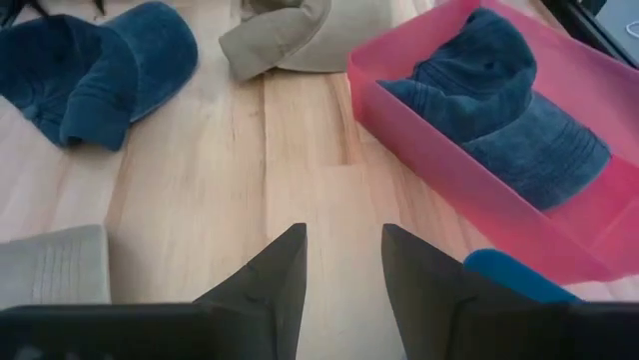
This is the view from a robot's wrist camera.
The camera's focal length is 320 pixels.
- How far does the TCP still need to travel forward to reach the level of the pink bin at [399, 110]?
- The fingertips would draw level with the pink bin after a forward move of 16.4 cm.
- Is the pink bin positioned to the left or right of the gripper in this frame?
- To line up with the pink bin, the gripper must shift right.
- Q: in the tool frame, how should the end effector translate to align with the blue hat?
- In the wrist camera view, aligning the jaws with the blue hat takes a move of 21.8 cm left and 4.8 cm up.
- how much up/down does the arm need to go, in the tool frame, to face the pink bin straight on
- The TCP, moving up or down in the tool frame to center on the pink bin, needs to go 1.9 cm up.
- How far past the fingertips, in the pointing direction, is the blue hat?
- Along where the gripper points, the separation between its tips and the blue hat is 21.9 cm.
